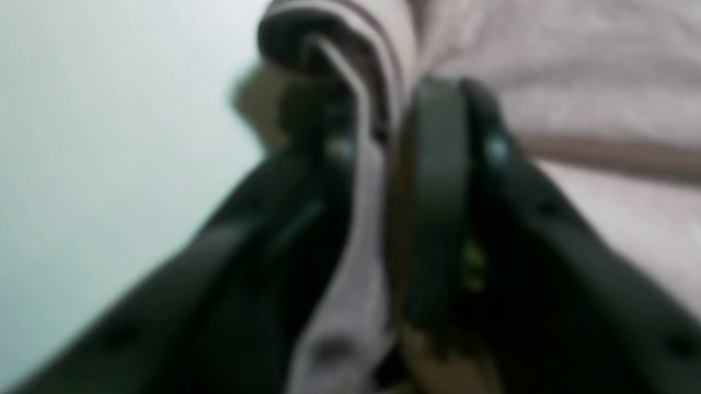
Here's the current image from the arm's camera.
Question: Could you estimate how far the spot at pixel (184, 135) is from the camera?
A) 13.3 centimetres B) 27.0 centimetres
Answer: A

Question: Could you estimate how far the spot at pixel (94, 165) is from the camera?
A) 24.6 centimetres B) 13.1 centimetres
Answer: B

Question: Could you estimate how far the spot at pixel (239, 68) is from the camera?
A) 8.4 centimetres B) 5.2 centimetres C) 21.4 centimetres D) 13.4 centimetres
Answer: D

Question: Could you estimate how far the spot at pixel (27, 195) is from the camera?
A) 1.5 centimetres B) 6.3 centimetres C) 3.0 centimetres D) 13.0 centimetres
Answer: D

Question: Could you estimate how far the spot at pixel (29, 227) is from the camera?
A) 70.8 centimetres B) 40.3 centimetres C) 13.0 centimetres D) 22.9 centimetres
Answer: C

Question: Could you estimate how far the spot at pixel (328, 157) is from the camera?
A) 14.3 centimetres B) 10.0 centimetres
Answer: B

